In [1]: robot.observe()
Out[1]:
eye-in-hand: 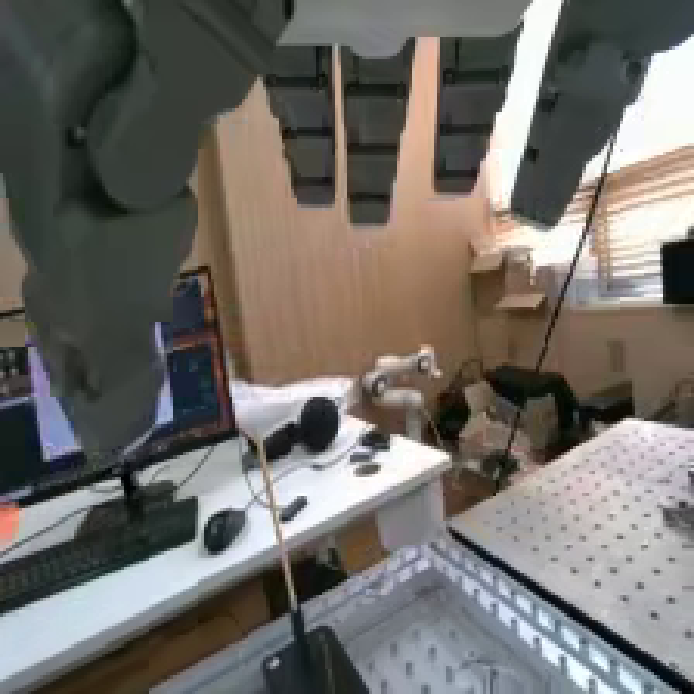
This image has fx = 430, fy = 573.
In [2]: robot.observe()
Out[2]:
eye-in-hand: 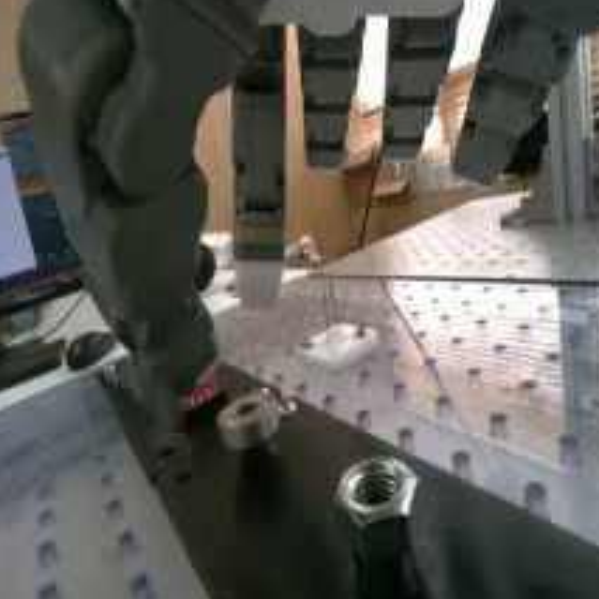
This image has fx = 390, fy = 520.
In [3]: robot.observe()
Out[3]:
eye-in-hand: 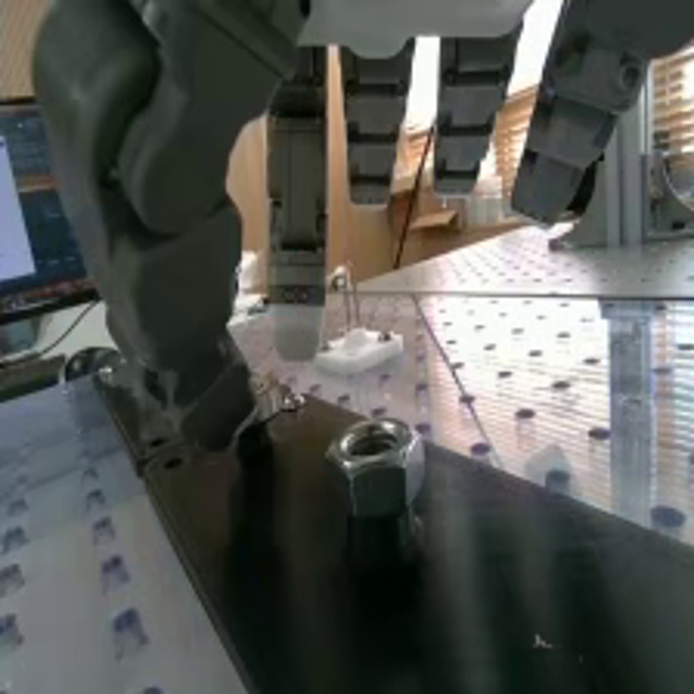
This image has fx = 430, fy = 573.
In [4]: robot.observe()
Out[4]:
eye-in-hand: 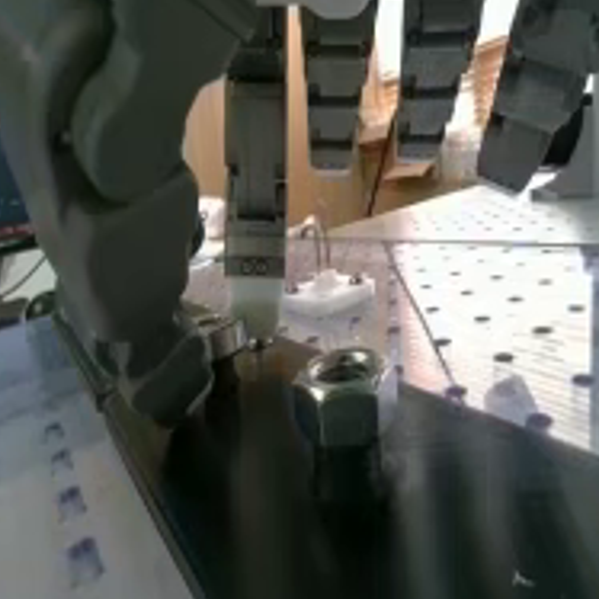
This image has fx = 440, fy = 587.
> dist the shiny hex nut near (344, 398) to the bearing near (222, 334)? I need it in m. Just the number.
0.07
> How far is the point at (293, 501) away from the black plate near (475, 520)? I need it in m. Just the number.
0.03
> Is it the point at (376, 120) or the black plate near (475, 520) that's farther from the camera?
point at (376, 120)
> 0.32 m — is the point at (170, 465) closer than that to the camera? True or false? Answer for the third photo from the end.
true
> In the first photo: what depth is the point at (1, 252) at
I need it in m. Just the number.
2.17
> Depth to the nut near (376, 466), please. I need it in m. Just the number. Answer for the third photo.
0.08
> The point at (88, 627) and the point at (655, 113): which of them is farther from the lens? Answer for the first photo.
point at (655, 113)
